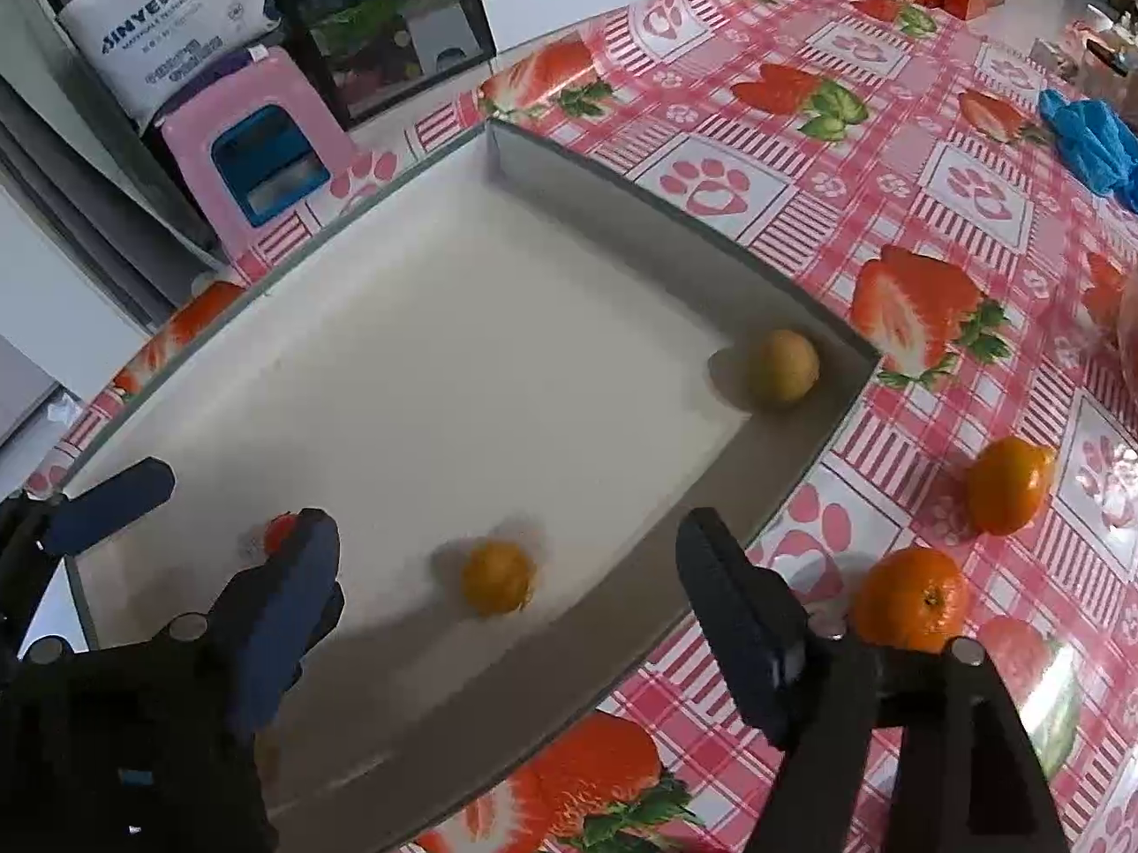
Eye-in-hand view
What does the small orange mandarin @ (498, 577) measure across?
My estimate is 2.4 centimeters.
How far off is the small orange mandarin @ (498, 577) from whoever took this picture?
It's roughly 15.7 centimeters from the lens.
If you measured straight from the small orange mandarin @ (498, 577) to the shallow white tray @ (432, 339) with a ruler, what would you get?
Somewhere around 10.8 centimeters.
The shallow white tray @ (432, 339) is how far from the camera?
22.8 centimeters from the camera.
